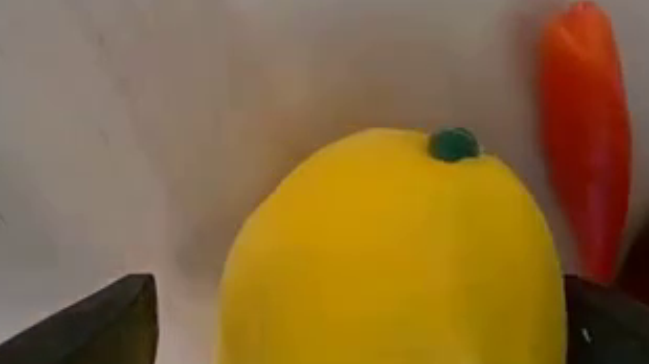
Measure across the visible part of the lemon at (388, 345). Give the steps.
Actual size ~ 4.8 cm
Edges: (218, 345), (564, 345)
Size in the image = 564 - 218 = 346 px
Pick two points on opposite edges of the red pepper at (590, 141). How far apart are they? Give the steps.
Actual size ~ 1.6 cm
Edges: (541, 146), (631, 137)
Size in the image = sqrt((631 - 541)**2 + (146 - 137)**2) = 90 px
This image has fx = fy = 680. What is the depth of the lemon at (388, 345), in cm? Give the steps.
Distance = focal length * actual size / size in the image = 680 * 4.8 / 346 = 9.4 cm
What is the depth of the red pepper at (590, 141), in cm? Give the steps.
Distance = focal length * actual size / size in the image = 680 * 1.6 / 90 = 12.1 cm
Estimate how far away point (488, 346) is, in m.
0.087
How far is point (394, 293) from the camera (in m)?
0.088
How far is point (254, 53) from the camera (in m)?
0.107
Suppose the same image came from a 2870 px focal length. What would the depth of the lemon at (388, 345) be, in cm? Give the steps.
Distance = focal length * actual size / size in the image = 2870 * 4.8 / 346 = 39.8 cm
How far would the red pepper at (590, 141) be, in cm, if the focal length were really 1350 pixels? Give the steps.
Distance = focal length * actual size / size in the image = 1350 * 1.6 / 90 = 24.0 cm
